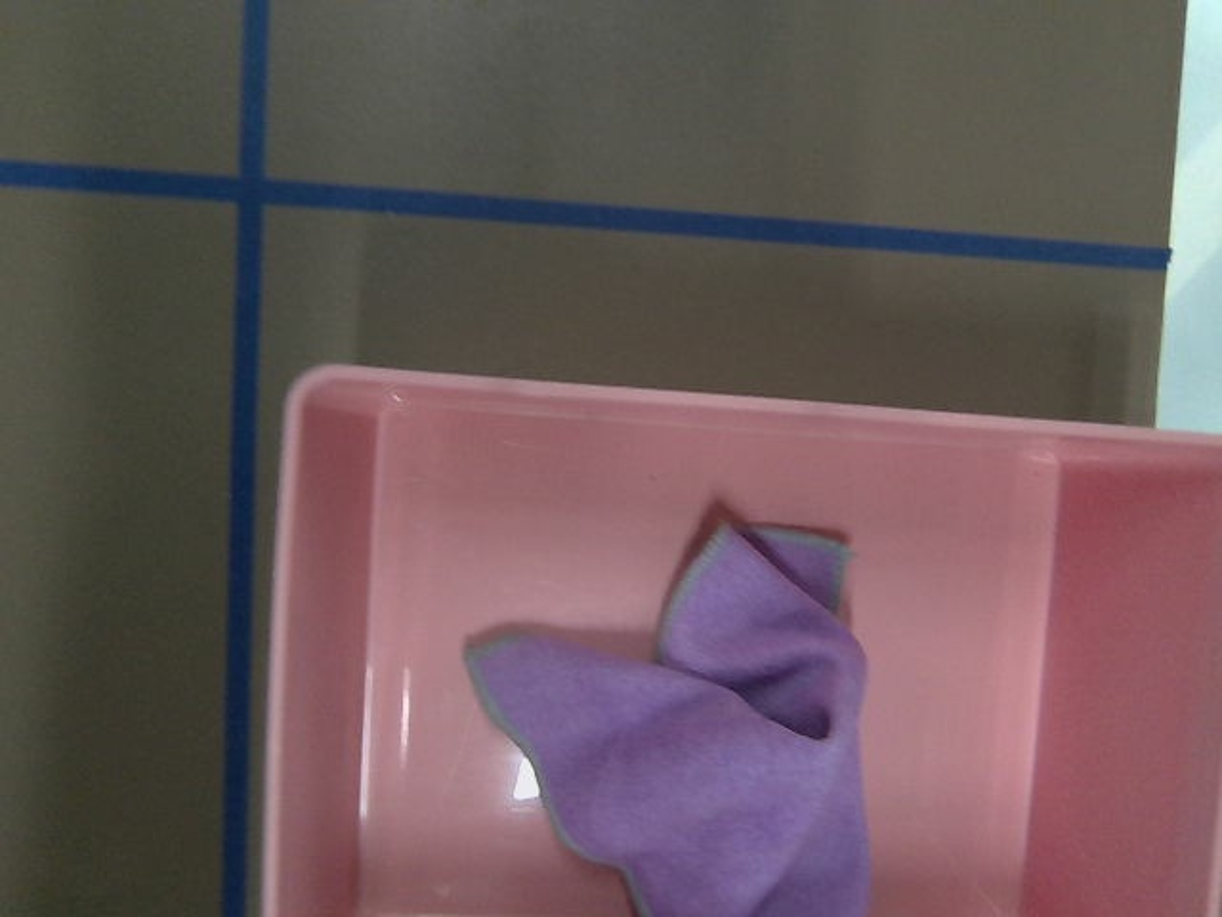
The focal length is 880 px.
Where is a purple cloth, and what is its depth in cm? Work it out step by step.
Position in the image: (697, 772)
Edges: (504, 727), (855, 720)
Size in pixels = √((855 - 504)² + (727 - 720)²) = 351 px
Physical size ≈ 14.3 cm
Distance from the camera = focal length · physical size / size in pixels = 880 · 14.3 / 351 = 35.9 cm
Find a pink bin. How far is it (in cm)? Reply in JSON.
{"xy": [1033, 591], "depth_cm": 40.0}
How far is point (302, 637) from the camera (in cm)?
28.9
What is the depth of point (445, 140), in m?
0.37
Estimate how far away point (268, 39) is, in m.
0.36
